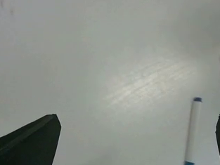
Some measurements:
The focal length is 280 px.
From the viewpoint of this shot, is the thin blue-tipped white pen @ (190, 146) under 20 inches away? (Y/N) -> Y
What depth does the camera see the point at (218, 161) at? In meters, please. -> Roughly 0.378 meters.
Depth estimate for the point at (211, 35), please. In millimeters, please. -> 409 millimeters or so.
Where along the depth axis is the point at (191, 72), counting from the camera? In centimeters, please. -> Depth: 39.5 centimeters.
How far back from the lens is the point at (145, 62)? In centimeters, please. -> I'd estimate 38.9 centimeters.
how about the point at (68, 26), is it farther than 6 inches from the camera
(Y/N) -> Y
